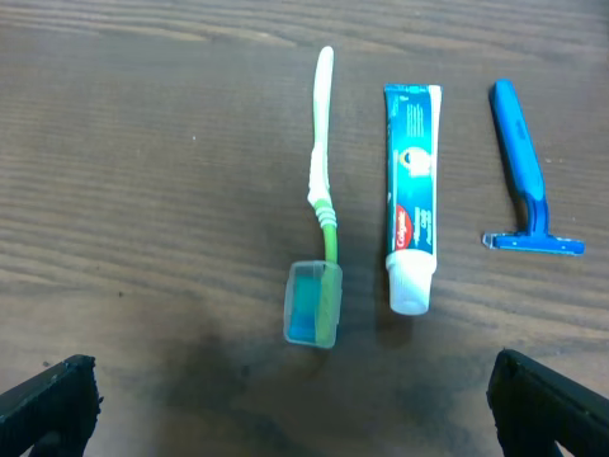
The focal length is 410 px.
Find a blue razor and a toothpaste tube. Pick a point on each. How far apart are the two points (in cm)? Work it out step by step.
Blue razor: at (533, 240), depth ≈ 19.3 cm
Toothpaste tube: at (412, 100), depth ≈ 23.3 cm
Difference in the image plane ≈ 9.0 cm
Depth difference = 23.3 − 19.3 = 4.0 cm
Straight-line distance = √(difference in the image plane² + depth difference²) = √(9.0² + 4.0²) = 9.8 cm
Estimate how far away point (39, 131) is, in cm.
24.3
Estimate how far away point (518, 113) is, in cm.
22.8
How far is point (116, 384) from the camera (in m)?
0.17
